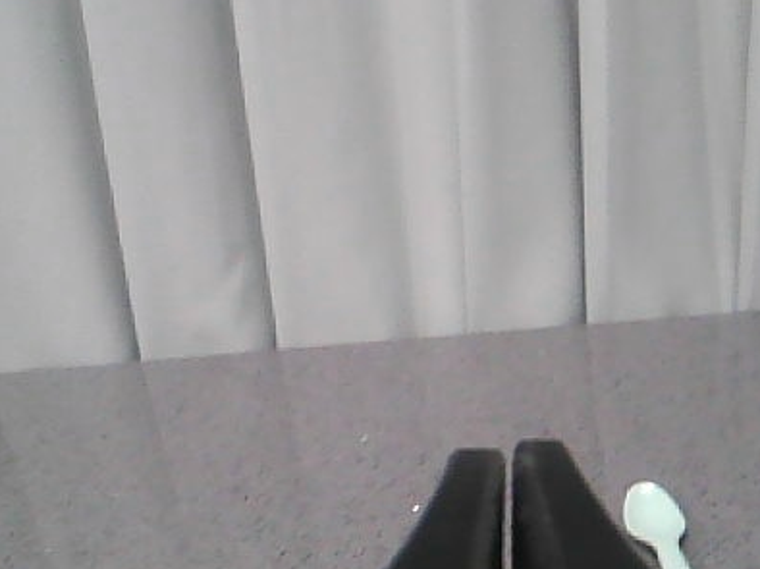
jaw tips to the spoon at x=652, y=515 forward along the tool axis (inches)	13.5
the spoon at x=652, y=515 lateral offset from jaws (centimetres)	right: 9.0
